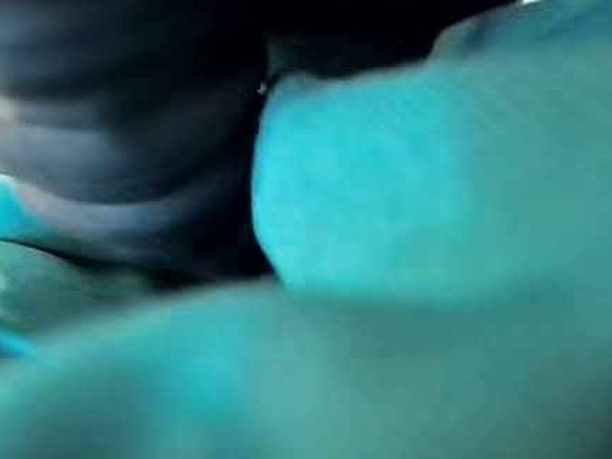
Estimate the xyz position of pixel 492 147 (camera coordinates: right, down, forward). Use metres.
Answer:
(0.026, -0.012, 0.063)

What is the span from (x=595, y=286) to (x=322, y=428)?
0.118ft

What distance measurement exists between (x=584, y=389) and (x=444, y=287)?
0.031 metres

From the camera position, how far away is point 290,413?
59 mm

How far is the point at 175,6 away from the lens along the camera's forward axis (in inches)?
2.79

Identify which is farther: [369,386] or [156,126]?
[156,126]

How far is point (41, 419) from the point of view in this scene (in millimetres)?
71

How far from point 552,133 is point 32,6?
0.077m

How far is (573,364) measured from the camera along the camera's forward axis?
4.4cm

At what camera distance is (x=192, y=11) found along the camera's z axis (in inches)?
2.86

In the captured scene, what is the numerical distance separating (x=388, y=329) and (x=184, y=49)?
0.186 ft

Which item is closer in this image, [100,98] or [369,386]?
[369,386]

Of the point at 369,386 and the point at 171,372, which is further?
the point at 171,372

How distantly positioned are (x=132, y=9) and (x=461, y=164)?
2.09 inches

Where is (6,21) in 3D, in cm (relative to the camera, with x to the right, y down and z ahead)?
(-4.8, -3.3, 7.7)

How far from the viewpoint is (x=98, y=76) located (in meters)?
0.083

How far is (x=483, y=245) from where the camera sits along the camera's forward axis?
6.3 centimetres

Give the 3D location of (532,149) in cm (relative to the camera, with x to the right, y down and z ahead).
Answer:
(3.1, -1.1, 6.0)

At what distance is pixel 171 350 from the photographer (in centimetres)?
7.7

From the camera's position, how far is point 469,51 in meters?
0.072

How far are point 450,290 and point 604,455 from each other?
31mm
